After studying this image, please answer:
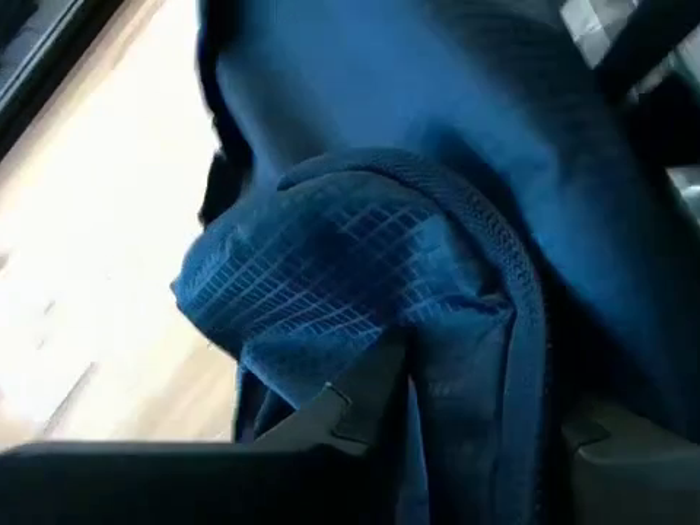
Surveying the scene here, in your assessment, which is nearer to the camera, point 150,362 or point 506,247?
point 506,247

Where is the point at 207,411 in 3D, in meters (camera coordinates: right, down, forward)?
(-0.066, 0.071, 0.229)

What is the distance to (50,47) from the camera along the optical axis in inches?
15.71

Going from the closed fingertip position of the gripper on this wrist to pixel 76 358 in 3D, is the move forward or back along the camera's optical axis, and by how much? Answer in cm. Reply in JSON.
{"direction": "forward", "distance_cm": 18.0}

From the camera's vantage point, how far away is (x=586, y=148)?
3.35 inches

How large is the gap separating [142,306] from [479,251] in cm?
23.4

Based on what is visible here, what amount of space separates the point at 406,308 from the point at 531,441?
0.04 m

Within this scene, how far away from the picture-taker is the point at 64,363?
0.29 metres

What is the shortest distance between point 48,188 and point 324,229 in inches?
13.23

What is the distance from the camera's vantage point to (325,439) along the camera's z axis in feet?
0.19

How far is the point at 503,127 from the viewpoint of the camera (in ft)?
0.30

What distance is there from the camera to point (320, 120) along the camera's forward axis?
0.15 m

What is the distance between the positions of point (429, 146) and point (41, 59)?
412 millimetres

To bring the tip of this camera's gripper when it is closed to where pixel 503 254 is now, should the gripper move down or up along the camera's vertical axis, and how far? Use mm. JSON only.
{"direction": "up", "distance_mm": 22}

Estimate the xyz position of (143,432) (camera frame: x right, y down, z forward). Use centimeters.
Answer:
(-10.2, 8.5, 24.4)

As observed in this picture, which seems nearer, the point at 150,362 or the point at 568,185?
the point at 568,185

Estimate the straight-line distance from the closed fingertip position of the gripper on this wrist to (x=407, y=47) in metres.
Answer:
0.07

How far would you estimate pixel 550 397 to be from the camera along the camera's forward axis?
2.67 inches

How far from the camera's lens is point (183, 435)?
0.23 m

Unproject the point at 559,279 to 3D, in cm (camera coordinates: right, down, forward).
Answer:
(3.9, 0.3, 8.4)

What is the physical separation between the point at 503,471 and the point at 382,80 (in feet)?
0.32

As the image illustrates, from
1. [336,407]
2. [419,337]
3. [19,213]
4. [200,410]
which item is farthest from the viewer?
[19,213]

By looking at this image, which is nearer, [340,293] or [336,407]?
[336,407]

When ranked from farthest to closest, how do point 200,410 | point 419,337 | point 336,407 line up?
point 200,410 > point 419,337 > point 336,407

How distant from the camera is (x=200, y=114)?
306 mm

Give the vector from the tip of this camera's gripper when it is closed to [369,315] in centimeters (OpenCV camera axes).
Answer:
(-1.6, -0.8, 0.3)
